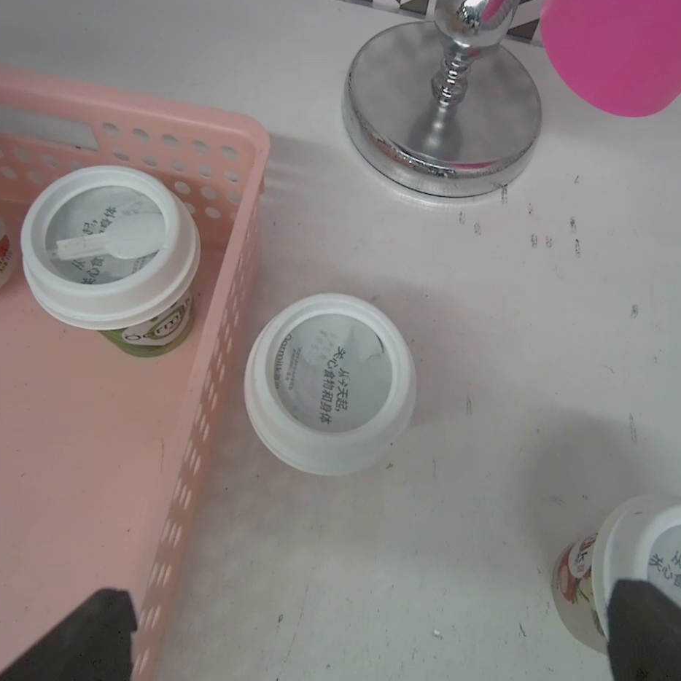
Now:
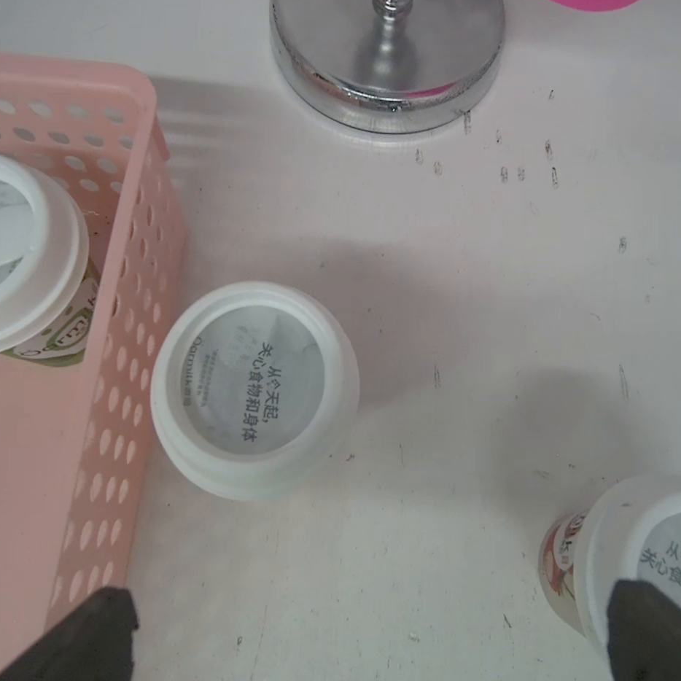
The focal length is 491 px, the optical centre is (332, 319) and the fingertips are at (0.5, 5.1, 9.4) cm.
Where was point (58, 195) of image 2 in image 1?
[183, 209]
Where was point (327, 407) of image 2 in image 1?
[393, 402]
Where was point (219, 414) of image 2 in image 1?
[301, 398]
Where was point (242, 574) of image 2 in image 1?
[287, 558]
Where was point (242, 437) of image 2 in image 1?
[319, 419]
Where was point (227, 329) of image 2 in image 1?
[310, 331]
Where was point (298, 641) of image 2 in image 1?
[333, 625]
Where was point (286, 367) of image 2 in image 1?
[353, 371]
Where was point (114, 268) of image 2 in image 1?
[229, 272]
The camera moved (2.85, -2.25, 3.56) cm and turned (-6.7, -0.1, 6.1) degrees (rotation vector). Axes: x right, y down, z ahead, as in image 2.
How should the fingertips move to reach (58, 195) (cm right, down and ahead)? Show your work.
Same point in image 1: (183, 209)
Lens distortion: small
Corrected for the turn = (183, 209) rotated by (6.7, 0.1, -6.1) degrees = (165, 164)
Disparity in x = 165 − 58 = 107 px
Pixels from centre = 165 − 332 = -167 px
Depth = (focal length × move right − pixels from centre × move ahead) / disparity = (491 × 2.85 − (-167) × 3.56) / 107 = (1399.35 − (-594.52)) / 107 = 1993.87 / 107 = 18.6 cm
Right of the camera ≈ -10.4 cm
Down from the camera ≈ -4.5 cm
Offset = (right, down, depth) − fingertips = (-10.4, -4.5, 18.6) − (0.5, 5.1, 9.4) = (-10.9, -9.6, 9.2) cm
Is that point where the fingertips would close? no
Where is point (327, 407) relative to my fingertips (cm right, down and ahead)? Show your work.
Same point in image 1: (393, 402)
Lens distortion: small
Corrected for the turn = (393, 402) rotated by (6.7, 0.1, -6.1) degrees = (398, 337)
Disparity in x = 398 − 327 = 71 px
Pixels from centre = 398 − 332 = 66 px
Depth = (focal length × move right − pixels from centre × move ahead) / disparity = (491 × 2.85 − 66 × 3.56) / 71 = (1399.35 − 234.96) / 71 = 1164.39 / 71 = 16.4 cm
Right of the camera ≈ -0.2 cm
Down from the camera ≈ 2.7 cm
Offset = (right, down, depth) − fingertips = (-0.2, 2.7, 16.4) − (0.5, 5.1, 9.4) = (-0.7, -2.4, 7.0) cm
Is that point where the fingertips would close? no
